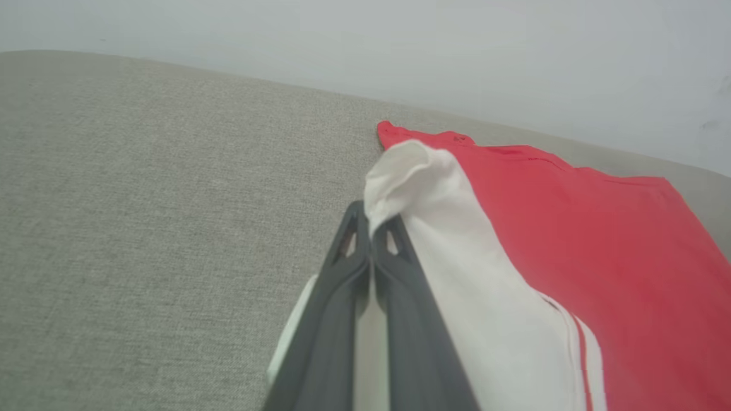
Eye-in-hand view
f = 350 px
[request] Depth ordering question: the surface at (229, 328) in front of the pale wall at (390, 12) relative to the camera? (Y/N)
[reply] Y
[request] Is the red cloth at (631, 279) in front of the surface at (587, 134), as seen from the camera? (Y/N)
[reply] Y
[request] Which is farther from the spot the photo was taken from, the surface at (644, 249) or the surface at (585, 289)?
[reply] surface at (644, 249)
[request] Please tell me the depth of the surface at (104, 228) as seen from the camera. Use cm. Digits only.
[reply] 21.0
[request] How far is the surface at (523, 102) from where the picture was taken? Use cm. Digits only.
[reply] 59.7
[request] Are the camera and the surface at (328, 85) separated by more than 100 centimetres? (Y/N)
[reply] N
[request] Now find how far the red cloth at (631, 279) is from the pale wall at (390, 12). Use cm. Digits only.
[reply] 45.6
